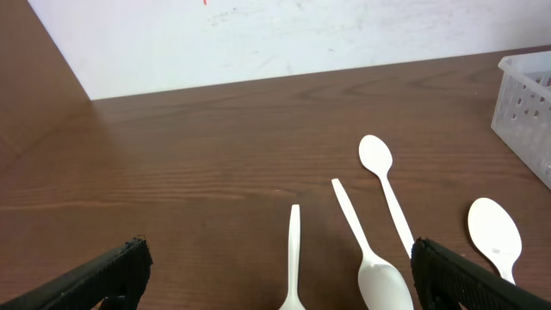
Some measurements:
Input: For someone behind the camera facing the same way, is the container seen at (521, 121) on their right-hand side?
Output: yes
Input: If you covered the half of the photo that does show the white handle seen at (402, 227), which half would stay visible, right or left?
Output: left
